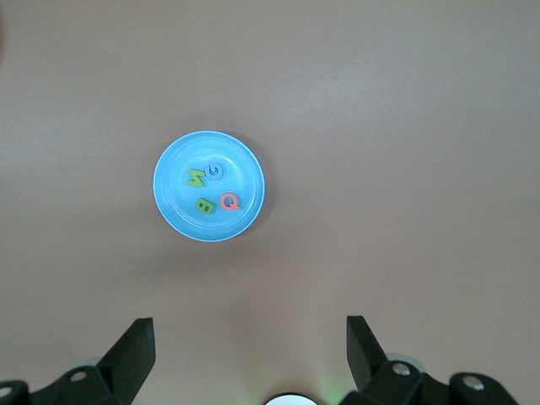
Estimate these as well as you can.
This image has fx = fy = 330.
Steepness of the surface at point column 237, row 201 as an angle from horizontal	7 degrees
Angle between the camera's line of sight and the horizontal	79 degrees
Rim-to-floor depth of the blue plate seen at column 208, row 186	2.0 centimetres
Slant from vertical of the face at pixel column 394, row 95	90 degrees
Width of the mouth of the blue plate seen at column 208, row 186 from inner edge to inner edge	17.7 centimetres
